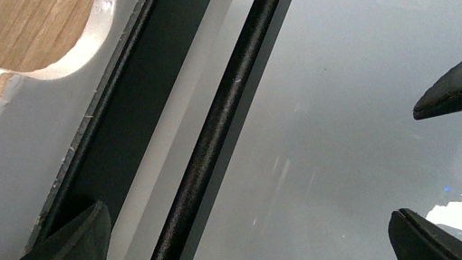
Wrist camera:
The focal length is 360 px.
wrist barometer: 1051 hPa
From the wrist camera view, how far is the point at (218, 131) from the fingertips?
28 millimeters
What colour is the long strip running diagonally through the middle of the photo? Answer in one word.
Black
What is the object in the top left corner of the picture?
It is a round, light-brown wooden-looking thing with a pale rim.
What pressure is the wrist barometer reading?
1051 hPa
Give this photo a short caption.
Tilted close-up of smooth grey panels
